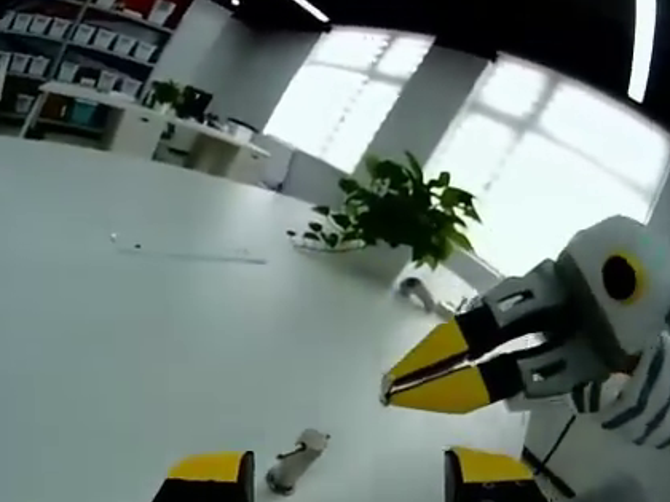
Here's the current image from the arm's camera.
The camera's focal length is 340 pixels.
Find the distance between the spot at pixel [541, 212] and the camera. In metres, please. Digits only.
2.204
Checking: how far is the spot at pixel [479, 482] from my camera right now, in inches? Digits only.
2.8
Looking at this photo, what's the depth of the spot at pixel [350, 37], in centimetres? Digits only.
377.6
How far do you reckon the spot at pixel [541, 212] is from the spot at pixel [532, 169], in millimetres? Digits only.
355
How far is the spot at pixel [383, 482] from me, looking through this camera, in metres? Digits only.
0.270
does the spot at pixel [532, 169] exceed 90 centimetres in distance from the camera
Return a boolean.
True
